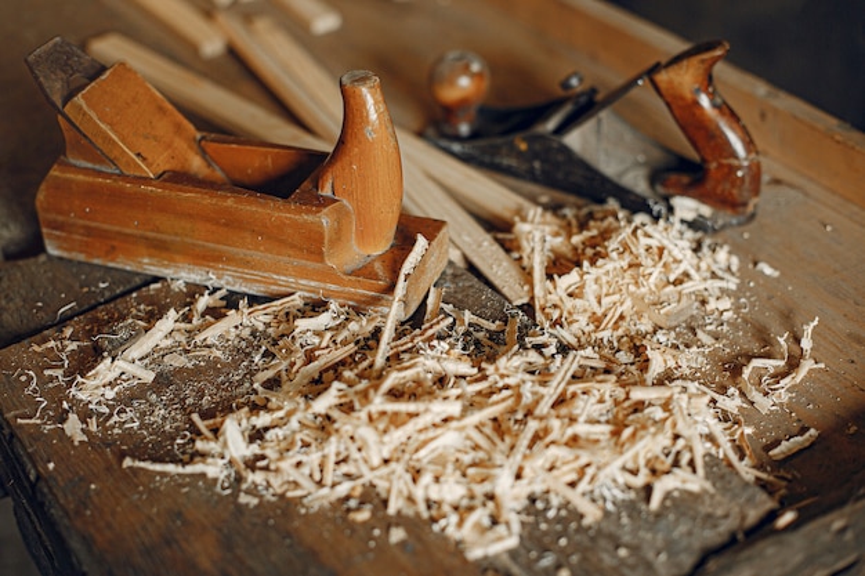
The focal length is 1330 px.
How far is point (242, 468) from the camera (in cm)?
65.4
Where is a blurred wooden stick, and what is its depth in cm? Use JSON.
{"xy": [201, 93], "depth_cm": 94.6}
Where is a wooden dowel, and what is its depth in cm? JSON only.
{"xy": [409, 147], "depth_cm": 89.7}
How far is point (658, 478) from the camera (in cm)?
64.5
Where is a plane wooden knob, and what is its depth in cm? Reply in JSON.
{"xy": [366, 163], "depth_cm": 70.3}
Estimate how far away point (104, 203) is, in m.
0.758
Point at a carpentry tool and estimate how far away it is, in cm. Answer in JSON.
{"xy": [227, 192], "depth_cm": 72.5}
